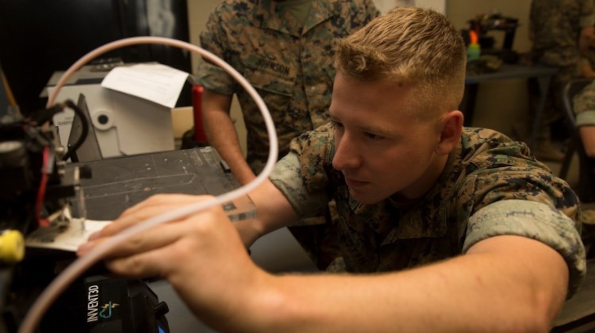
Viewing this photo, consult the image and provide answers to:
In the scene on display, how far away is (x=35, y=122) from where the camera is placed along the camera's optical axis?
548mm

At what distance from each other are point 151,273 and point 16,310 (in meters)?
0.13

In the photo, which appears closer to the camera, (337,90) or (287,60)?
(337,90)

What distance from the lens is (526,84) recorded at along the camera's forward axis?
441 cm

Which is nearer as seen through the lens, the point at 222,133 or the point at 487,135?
the point at 487,135

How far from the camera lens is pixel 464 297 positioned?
540 mm

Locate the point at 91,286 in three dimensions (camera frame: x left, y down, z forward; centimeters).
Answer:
(35, 21, 78)

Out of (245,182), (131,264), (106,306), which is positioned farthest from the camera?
(245,182)

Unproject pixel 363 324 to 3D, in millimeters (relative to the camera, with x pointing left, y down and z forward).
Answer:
(-72, 173, 500)

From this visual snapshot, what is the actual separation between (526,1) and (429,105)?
4102 mm

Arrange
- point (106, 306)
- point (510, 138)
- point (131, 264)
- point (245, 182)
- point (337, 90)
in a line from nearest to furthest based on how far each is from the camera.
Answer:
point (131, 264), point (106, 306), point (337, 90), point (510, 138), point (245, 182)

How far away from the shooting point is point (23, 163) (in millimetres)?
486

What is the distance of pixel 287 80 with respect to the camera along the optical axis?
1.76m

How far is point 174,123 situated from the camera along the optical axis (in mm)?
2195

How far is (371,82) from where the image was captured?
83 centimetres

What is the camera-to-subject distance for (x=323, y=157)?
1.13 meters

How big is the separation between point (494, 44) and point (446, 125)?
3.19 meters

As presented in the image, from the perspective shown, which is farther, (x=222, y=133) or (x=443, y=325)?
(x=222, y=133)

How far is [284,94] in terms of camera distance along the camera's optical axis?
1763mm

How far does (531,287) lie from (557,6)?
3916mm

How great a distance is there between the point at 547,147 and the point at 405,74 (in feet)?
12.8

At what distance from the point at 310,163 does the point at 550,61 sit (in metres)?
3.37

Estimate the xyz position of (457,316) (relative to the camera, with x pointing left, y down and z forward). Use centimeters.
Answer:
(-19, 17, 53)
